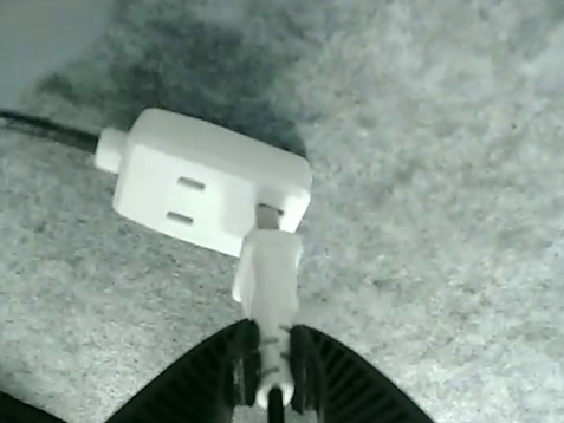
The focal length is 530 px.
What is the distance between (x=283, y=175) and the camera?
0.141m

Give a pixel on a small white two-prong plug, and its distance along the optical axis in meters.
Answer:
(268, 282), 0.123 meters

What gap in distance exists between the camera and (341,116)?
0.141 meters

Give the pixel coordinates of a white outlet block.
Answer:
(208, 182)

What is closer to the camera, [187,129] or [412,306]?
[187,129]

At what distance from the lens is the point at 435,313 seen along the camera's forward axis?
0.180 metres

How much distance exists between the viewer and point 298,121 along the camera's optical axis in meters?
0.143

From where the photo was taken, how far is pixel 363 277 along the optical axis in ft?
0.566

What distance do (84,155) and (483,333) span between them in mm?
142

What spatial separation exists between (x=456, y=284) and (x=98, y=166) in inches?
4.53

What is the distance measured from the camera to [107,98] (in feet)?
0.473

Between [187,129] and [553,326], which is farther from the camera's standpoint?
[553,326]

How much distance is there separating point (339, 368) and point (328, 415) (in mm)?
12

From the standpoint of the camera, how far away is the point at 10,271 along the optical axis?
0.591ft

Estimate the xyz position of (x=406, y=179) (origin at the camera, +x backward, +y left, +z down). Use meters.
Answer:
(-0.151, -0.035, -0.009)

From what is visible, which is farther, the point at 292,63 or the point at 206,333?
the point at 206,333

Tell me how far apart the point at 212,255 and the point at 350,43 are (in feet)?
0.261

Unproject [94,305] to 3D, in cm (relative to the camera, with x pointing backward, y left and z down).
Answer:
(-18.8, 6.5, 3.3)

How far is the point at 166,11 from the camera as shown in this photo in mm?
130
